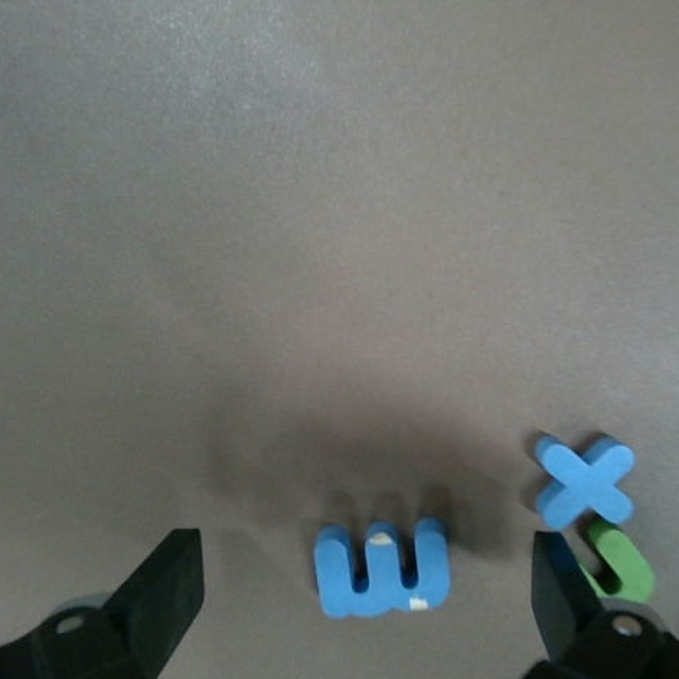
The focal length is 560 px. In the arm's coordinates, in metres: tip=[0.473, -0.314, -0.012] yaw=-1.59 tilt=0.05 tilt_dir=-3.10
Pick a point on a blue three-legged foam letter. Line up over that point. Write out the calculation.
Blue three-legged foam letter: pixel (381, 571)
Spot straight below the gripper: (367, 563)
Error right in the picture ≈ 0.004 m
Error up in the picture ≈ 0.003 m
Picture right, in the arm's axes = (cos(yaw), sin(yaw)) = (cos(-1.59), sin(-1.59)) = (-0.019, -1.000)
Picture up, in the arm's axes = (-sin(yaw), cos(yaw)) = (1.000, -0.019)
Move = error right * picture right + error up * picture up = 0.004 * (-0.019, -1.000) + 0.003 * (1.000, -0.019) = (0.003, -0.004) m
New position = tip + move = (0.473, -0.314) + (0.003, -0.004) = (0.476, -0.318) m
Distance to move = sqrt(0.003^2 + (-0.004)^2) = 0.005 m
Lined up already (within 0.02 m)? 0.005 < 0.02, so yes
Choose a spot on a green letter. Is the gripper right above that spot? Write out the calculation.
Green letter: pixel (617, 565)
Spot straight below the gripper: (367, 563)
Error right in the picture ≈ 0.069 m
Error up in the picture ≈ 0.004 m
Picture right, in the arm's axes = (cos(yaw), sin(yaw)) = (cos(-1.59), sin(-1.59)) = (-0.019, -1.000)
Picture up, in the arm's axes = (-sin(yaw), cos(yaw)) = (1.000, -0.019)
Move = error right * picture right + error up * picture up = 0.069 * (-0.019, -1.000) + 0.004 * (1.000, -0.019) = (0.003, -0.069) m
New position = tip + move = (0.473, -0.314) + (0.003, -0.069) = (0.476, -0.383) m
Distance to move = sqrt(0.003^2 + (-0.069)^2) = 0.069 m
Lined up (within 0.02 m)? 0.069 >= 0.02, so no
